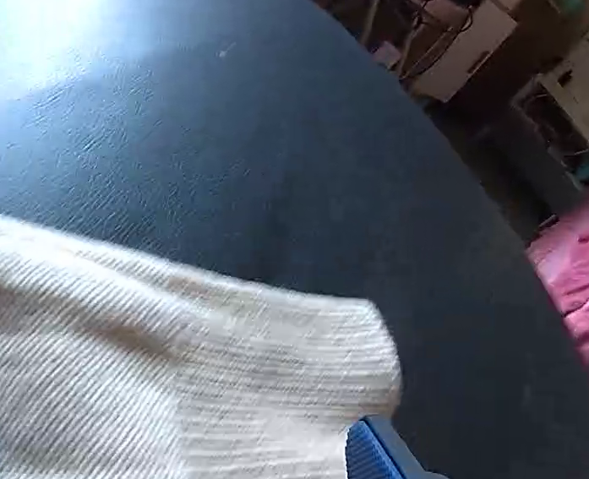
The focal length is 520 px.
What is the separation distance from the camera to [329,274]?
0.622 feet

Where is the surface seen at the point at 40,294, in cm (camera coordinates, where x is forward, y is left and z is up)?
(11.0, 5.8, -1.3)

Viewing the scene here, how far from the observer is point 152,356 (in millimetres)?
122

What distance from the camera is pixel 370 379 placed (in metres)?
0.161

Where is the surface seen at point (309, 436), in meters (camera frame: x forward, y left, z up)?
(0.139, -0.006, -0.054)

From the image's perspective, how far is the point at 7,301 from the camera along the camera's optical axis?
105 millimetres

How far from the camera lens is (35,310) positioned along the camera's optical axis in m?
0.108

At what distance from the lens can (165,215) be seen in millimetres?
158

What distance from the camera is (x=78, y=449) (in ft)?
0.325

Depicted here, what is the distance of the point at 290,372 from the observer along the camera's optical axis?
147 millimetres

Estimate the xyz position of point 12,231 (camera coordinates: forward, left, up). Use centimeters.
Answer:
(11.9, 7.1, 0.3)

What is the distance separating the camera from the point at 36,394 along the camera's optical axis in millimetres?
99
